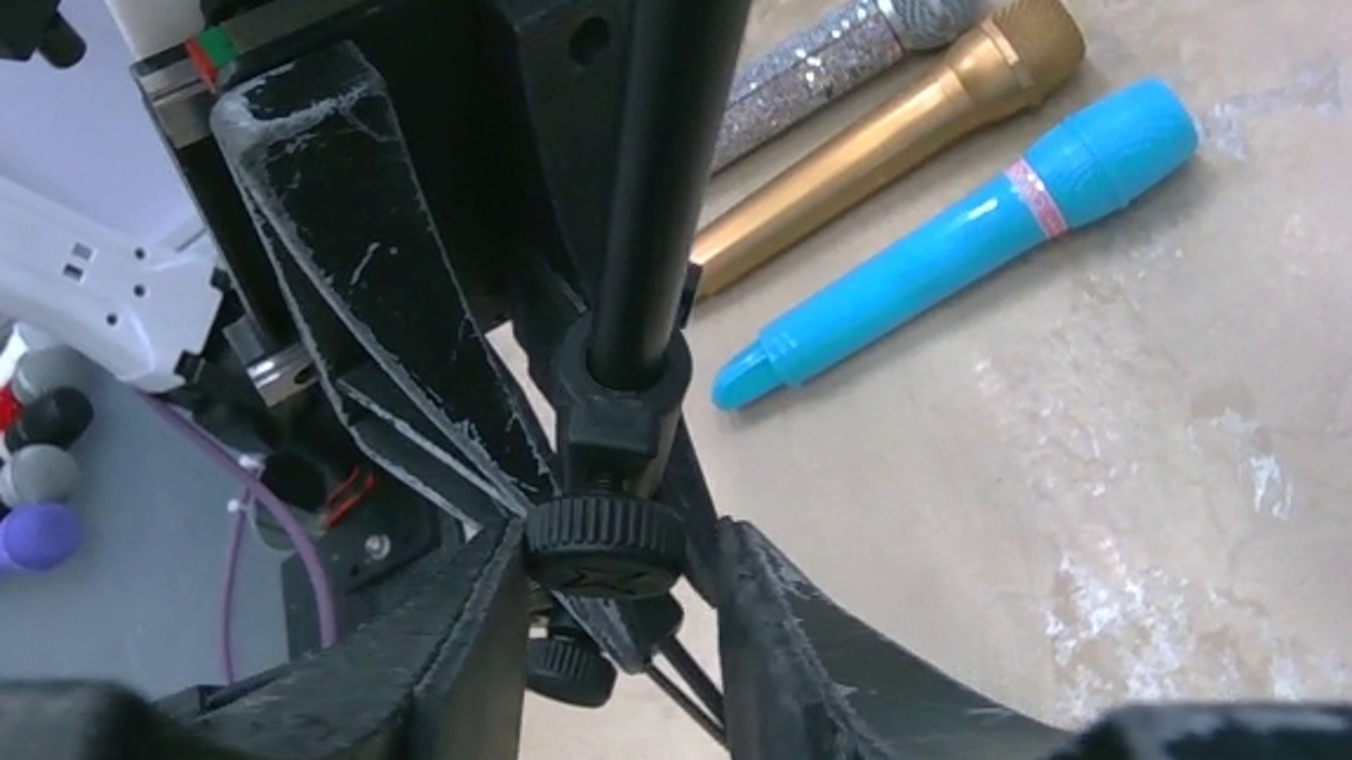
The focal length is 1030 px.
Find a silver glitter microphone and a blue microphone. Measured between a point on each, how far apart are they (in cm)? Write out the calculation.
Silver glitter microphone: pixel (901, 17), depth ≈ 50.5 cm
Blue microphone: pixel (1115, 149), depth ≈ 41.4 cm
Gap across the image ≈ 10.6 cm
Depth gap = 50.5 − 41.4 = 9.1 cm
Straight-line distance = √(gap across the image² + depth gap²) = √(10.6² + 9.1²) = 14.0 cm
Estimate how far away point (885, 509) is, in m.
0.443
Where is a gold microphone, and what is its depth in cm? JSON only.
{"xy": [1012, 60], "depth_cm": 45.8}
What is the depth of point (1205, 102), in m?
0.443
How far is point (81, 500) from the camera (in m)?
0.765
